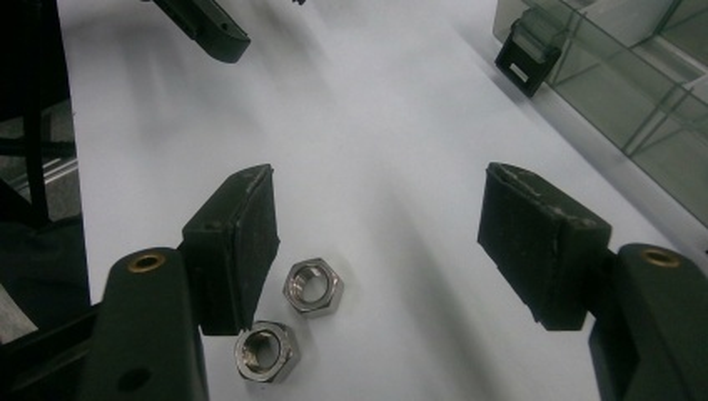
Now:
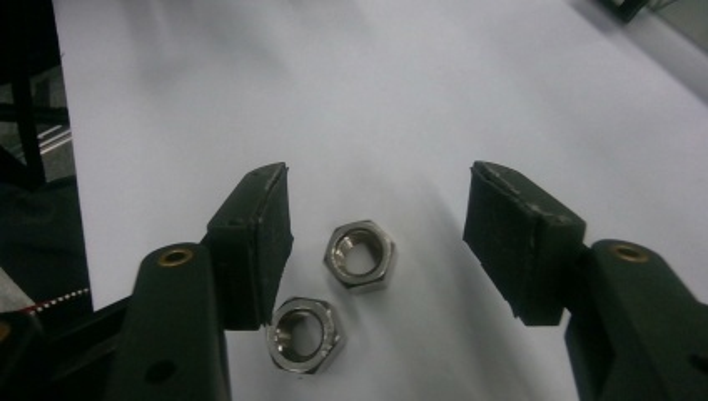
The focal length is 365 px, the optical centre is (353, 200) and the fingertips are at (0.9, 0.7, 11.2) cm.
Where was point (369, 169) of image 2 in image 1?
[325, 215]
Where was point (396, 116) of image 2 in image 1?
[349, 170]
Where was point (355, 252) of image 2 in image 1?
[309, 284]
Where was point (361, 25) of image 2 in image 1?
[324, 92]
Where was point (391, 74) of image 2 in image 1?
[347, 134]
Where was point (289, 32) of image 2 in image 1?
[266, 97]
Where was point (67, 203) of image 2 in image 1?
[73, 240]
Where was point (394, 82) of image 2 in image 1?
[349, 142]
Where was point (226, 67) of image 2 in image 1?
[212, 127]
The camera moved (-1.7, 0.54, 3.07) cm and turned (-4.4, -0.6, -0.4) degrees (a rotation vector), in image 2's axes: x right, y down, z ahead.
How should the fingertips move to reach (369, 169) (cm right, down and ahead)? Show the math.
Same point in image 1: (325, 215)
Lens distortion: small
With the camera's turn undone = (325, 215) rotated by (4.4, 0.6, 0.4) degrees = (329, 187)
Parallax in x = 329 - 369 = -40 px
Pixels from centre = 329 - 353 = -24 px
Depth = (focal length * move right - pixels from centre * move ahead) / parallax = (365 * (-1.7) - (-24) * 3.07) / (-40) = (-620.5 - (-73.68)) / (-40) = -546.82 / (-40) = 13.7 cm
Right of the camera = (x - centre x) * depth / focal length = (369 - 353) * 13.7 / 365 = 0.6 cm
Down from the camera = (y - centre y) * depth / focal length = (169 - 200) * 13.7 / 365 = -1.2 cm
From the fingertips = (right, down, depth) - fingertips = (0.6, -1.2, 13.7) - (0.9, 0.7, 11.2) = (-0.3, -1.9, 2.5) cm
Between the fingers? no
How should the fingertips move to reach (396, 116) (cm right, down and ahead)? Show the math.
Same point in image 1: (349, 170)
Lens distortion: small
With the camera's turn undone = (349, 170) rotated by (4.4, 0.6, 0.4) degrees = (353, 142)
Parallax in x = 353 - 396 = -43 px
Pixels from centre = 353 - 353 = 0 px
Depth = (focal length * move right - pixels from centre * move ahead) / parallax = (365 * (-1.7) - 0 * 3.07) / (-43) = (-620.5 - 0) / (-43) = -620.5 / (-43) = 14.4 cm
Right of the camera = (x - centre x) * depth / focal length = (396 - 353) * 14.4 / 365 = 1.7 cm
Down from the camera = (y - centre y) * depth / focal length = (116 - 200) * 14.4 / 365 = -3.3 cm
From the fingertips = (right, down, depth) - fingertips = (1.7, -3.3, 14.4) - (0.9, 0.7, 11.2) = (0.8, -4.0, 3.2) cm
Between the fingers? no
